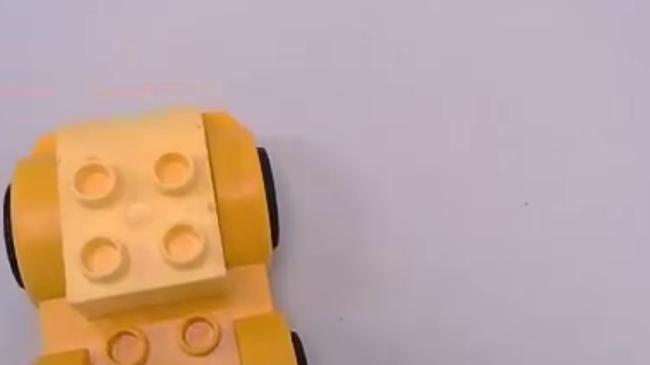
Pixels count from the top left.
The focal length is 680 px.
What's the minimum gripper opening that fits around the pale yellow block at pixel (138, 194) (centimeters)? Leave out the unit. 3
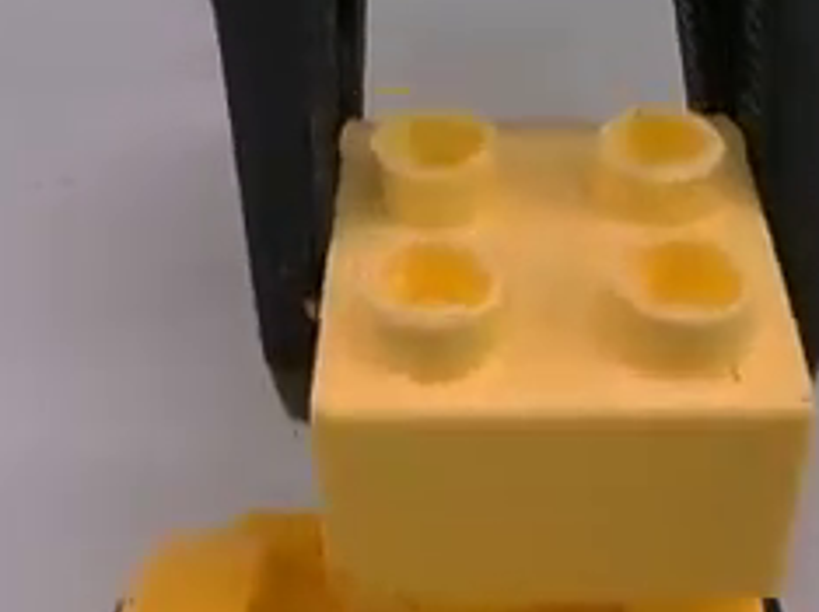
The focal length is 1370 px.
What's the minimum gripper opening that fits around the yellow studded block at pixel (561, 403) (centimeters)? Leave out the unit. 3
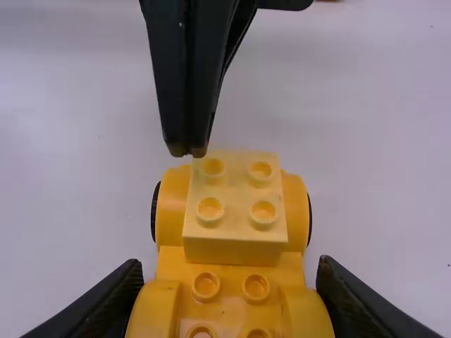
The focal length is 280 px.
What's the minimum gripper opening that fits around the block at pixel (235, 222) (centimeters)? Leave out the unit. 3
